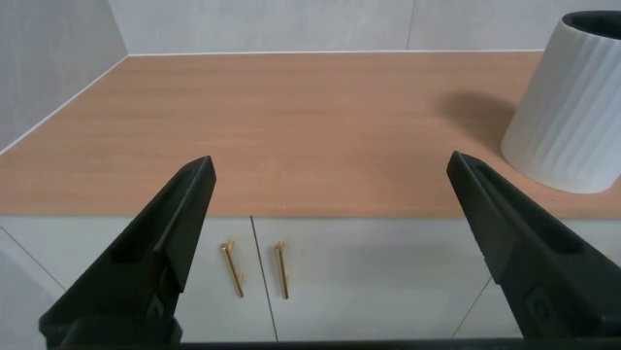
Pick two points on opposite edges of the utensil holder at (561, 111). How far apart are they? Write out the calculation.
Actual span: about 22.8 cm
Endpoints: (561, 18), (561, 190)
Span in the image = 190 - 18 = 172 px
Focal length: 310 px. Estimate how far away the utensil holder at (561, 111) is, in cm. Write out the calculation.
Distance = focal length * actual span / span in the image = 310 * 22.8 / 172 = 41.1 cm
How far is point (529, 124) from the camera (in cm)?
44.0
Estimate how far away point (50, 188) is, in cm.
45.7
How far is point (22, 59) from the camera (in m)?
0.57
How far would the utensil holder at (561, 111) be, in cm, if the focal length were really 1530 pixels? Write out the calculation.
Distance = focal length * actual span / span in the image = 1530 * 22.8 / 172 = 202.8 cm
